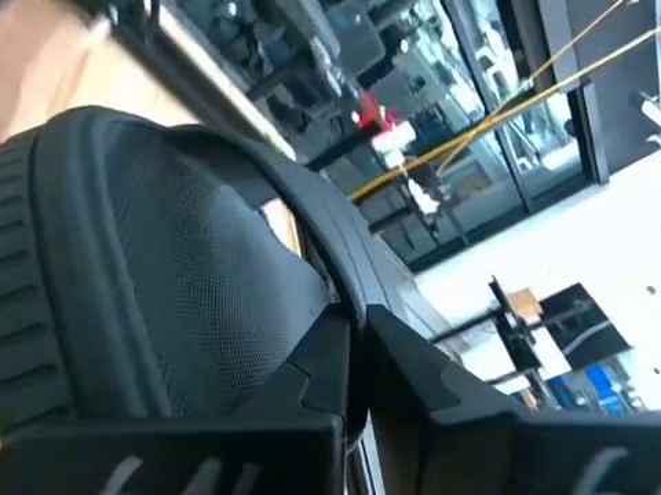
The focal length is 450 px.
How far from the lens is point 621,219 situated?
5.043 metres

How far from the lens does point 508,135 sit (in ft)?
16.089

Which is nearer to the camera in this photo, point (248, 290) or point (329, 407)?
point (329, 407)

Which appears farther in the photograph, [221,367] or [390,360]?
[221,367]

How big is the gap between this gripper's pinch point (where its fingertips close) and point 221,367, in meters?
0.039

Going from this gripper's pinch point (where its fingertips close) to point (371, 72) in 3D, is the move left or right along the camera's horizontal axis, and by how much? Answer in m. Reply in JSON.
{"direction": "right", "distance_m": 0.321}

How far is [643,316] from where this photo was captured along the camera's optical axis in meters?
4.718

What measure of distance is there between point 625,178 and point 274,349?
6117 mm

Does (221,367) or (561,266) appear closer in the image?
(221,367)

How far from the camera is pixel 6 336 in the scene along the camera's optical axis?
2.95 inches

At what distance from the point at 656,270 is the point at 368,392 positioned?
581.9 cm

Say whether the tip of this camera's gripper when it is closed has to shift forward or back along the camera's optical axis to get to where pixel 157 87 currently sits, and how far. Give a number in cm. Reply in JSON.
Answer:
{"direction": "forward", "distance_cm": 33.3}

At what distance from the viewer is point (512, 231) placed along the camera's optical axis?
18.273ft

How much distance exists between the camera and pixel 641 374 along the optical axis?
4.576 m

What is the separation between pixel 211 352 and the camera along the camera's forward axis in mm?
115

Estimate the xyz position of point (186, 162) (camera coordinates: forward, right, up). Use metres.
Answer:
(0.132, -0.043, 0.025)

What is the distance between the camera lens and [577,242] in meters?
5.192

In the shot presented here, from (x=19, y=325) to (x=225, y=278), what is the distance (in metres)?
0.059

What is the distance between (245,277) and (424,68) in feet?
13.303

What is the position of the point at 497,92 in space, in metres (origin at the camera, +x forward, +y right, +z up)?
(4.056, 1.508, 1.400)

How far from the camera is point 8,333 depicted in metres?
0.075

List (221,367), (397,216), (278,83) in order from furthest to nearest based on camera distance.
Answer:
(397,216) > (278,83) > (221,367)

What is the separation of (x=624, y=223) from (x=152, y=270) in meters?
5.924

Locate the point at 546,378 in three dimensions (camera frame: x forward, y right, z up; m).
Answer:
(3.005, 1.439, -0.880)

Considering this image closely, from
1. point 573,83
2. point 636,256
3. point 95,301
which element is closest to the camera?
point 95,301

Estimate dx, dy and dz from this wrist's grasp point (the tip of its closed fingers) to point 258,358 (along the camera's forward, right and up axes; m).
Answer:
(0.017, -0.028, -0.013)
